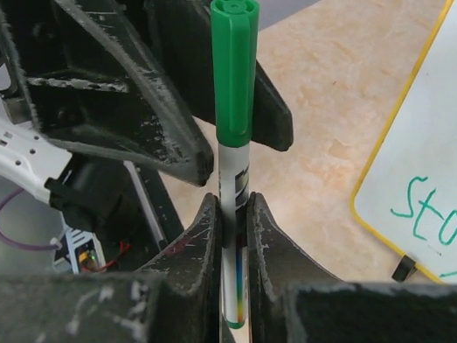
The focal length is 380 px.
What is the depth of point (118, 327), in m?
0.031
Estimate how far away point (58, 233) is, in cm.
55.6
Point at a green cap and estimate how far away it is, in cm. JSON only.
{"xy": [234, 9], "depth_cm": 9.1}
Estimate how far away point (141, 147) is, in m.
0.115
